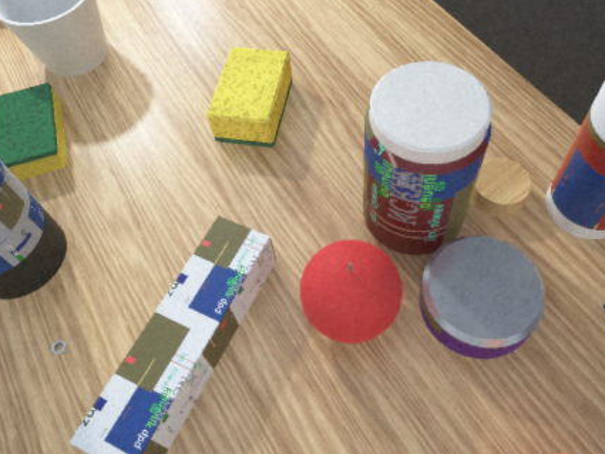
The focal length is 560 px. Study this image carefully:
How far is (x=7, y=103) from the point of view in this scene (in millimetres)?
525

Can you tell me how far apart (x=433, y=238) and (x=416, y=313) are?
0.058 meters

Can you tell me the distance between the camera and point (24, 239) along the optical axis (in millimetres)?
418

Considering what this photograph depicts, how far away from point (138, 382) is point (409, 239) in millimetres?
210

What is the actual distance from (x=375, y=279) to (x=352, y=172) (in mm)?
145

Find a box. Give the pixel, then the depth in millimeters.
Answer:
(177, 352), 380 millimeters

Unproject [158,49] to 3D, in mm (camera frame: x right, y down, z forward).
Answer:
(-149, -185, 584)

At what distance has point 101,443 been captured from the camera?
356 mm

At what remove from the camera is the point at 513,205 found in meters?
0.439

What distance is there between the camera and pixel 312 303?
1.233ft

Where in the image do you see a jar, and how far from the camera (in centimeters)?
[423, 154], 33.0 centimeters

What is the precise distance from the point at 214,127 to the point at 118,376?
22.5cm

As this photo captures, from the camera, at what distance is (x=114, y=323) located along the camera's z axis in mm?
438

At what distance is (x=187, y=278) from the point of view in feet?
1.332

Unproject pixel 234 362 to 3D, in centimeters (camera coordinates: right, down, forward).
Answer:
(-4.9, 9.7, 41.5)

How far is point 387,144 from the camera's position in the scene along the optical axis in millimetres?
341
